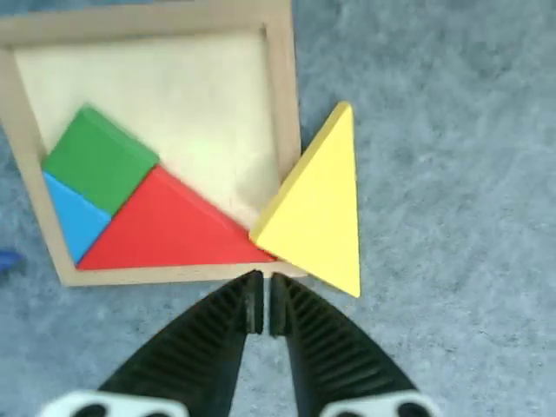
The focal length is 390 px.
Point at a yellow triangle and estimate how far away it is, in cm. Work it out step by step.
Location: (307, 225)
Edges: (270, 202), (356, 199)
Size in the image = √((356 − 270)² + (202 − 199)²) = 86 px
Real size ≈ 3.9 cm
Distance from the camera = focal length × real size ÷ size in the image = 390 × 3.9 ÷ 86 = 17.7 cm
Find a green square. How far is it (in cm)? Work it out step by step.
Location: (99, 160)
Edges: (78, 192), (122, 130)
Size in the image = √((122 − 78)² + (192 − 130)²) = 76 px
Real size ≈ 3.4 cm
Distance from the camera = focal length × real size ÷ size in the image = 390 × 3.4 ÷ 76 = 17.4 cm
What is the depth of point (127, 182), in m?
0.17
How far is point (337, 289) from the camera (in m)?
0.20
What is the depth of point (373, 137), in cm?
16.7
